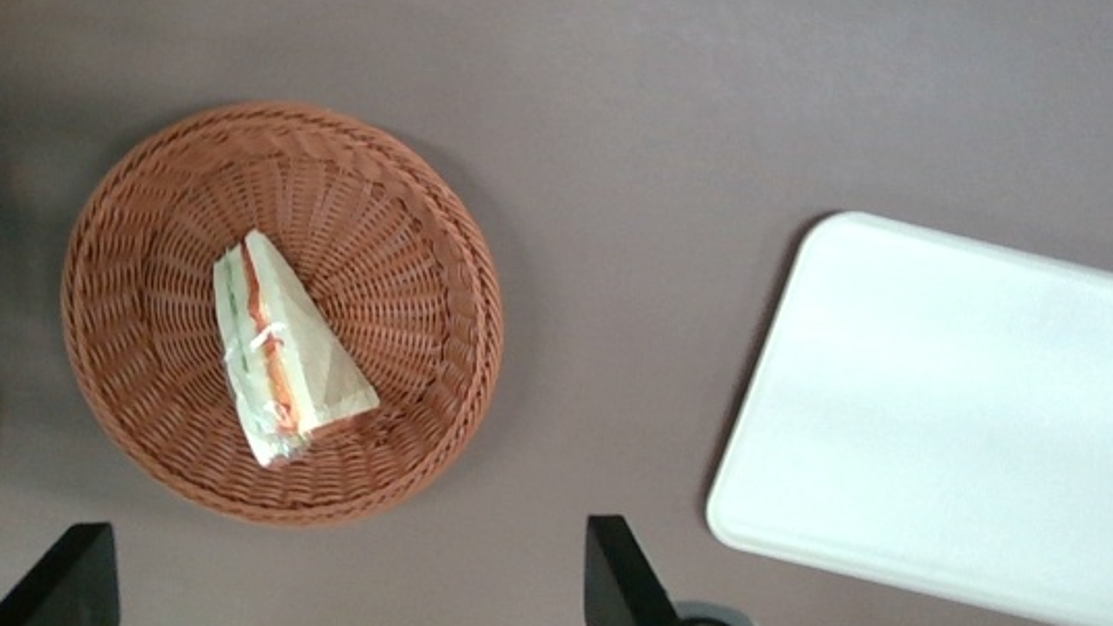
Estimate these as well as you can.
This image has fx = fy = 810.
(1) If both were equally far from the lens, would the basket at pixel (409, 202) block less of the view behind it than the sandwich? Format: JSON
Solution: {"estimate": "no"}
(2) Would the sandwich appear on the left or right if this photo were shown unmirrored? Format: JSON
Solution: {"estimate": "left"}
(3) Which would need the larger protective sleeve, the sandwich or the basket at pixel (409, 202)? Format: JSON
Solution: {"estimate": "the basket"}
